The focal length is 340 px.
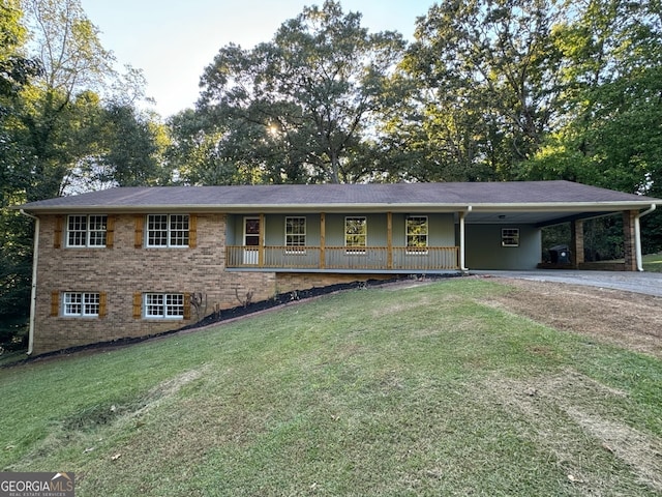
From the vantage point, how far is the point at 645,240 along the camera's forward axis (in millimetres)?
19719

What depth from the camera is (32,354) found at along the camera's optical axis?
12.3 metres

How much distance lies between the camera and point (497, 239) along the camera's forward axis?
1669cm

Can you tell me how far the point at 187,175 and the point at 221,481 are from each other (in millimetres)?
24775

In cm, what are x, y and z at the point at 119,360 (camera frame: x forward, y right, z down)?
(814, -502, 266)

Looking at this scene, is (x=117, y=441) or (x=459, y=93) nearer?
(x=117, y=441)

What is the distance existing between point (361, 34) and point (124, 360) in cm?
2657

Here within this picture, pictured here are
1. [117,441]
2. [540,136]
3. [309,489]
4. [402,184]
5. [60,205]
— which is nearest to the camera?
[309,489]

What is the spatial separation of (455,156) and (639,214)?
1625 centimetres

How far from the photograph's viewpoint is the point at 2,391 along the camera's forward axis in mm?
7465

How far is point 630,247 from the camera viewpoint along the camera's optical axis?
12078mm

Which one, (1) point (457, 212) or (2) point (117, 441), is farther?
(1) point (457, 212)

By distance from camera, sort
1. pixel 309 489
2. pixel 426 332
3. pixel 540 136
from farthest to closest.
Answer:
pixel 540 136 → pixel 426 332 → pixel 309 489

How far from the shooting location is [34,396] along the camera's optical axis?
6.45 metres

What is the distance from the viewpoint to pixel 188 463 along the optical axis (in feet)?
10.6

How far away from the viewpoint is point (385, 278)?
12.5 meters

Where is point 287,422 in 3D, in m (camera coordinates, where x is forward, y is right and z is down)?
(3.65, -0.47, 1.85)

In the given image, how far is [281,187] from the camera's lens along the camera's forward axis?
1586 cm

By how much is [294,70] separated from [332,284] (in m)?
19.4

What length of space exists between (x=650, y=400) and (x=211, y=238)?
12.0m

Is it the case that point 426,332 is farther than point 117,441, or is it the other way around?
point 426,332

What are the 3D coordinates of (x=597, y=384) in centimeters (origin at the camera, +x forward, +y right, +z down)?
(365, 284, 145)

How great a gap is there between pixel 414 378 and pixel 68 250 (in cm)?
1385
